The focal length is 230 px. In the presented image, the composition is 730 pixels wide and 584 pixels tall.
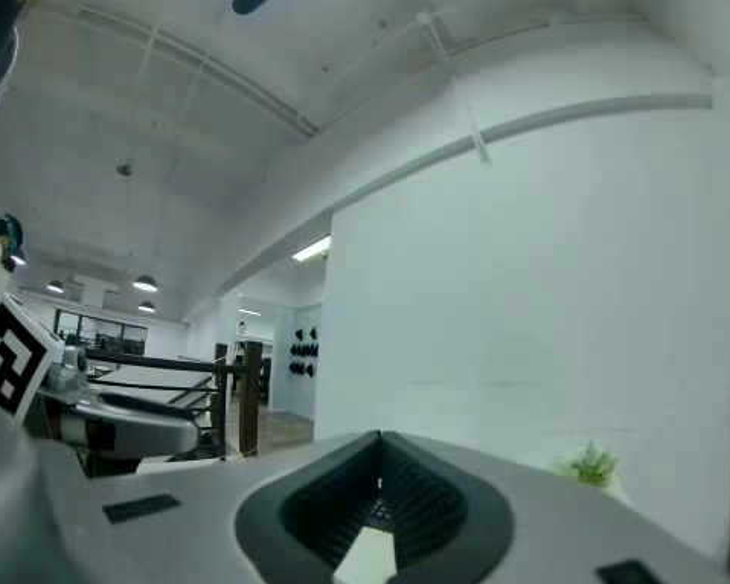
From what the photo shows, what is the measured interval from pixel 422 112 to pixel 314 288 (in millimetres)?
3698

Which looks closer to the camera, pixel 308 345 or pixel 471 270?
pixel 471 270

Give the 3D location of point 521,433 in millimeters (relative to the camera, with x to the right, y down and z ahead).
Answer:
(485, 435, 537)

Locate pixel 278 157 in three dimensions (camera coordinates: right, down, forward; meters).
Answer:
(-1.182, -1.818, 2.849)

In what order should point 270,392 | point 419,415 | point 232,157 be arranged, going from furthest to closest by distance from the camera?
point 270,392 > point 232,157 > point 419,415

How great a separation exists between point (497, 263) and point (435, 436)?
0.685m

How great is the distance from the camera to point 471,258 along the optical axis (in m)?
0.836

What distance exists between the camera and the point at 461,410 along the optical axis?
691mm

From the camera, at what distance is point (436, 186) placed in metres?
1.055

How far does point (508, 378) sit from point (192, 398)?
11.649 feet

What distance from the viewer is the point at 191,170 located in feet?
9.586

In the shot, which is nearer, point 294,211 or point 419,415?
point 419,415

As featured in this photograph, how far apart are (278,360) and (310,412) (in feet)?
4.176

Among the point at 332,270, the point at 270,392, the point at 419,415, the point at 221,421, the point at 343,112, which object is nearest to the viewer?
the point at 419,415

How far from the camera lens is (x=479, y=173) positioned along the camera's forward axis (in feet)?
3.003

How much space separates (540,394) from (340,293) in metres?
1.051

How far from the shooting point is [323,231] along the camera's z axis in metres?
1.826

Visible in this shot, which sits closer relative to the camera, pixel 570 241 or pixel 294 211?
pixel 570 241

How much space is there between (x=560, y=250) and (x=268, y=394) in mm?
5125

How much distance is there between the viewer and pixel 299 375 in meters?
4.414

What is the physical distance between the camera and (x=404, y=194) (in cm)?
118.3

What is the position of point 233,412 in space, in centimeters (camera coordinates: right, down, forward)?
(-259.0, 226.5, 380.4)

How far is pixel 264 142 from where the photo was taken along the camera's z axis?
2609 millimetres
